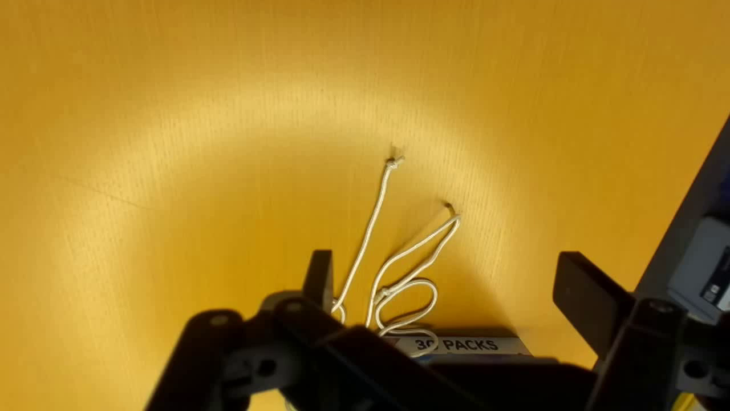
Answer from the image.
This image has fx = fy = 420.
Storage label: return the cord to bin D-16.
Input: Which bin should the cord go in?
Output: Bin D-16
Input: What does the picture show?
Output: A dark gripper is over a yellowish wooden surface with thin white cord and a box partly in view.
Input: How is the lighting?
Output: It is warm and uneven, with a bright curved glow on the surface.
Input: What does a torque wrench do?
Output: It tightens a bolt or nut to a set torque.
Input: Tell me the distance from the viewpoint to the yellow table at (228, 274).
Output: ~20.1 inches
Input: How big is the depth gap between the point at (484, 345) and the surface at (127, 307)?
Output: ~3.9 inches
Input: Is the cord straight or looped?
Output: It is loosely looped, with some straighter stretches.
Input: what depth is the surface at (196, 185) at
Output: ~17.8 inches
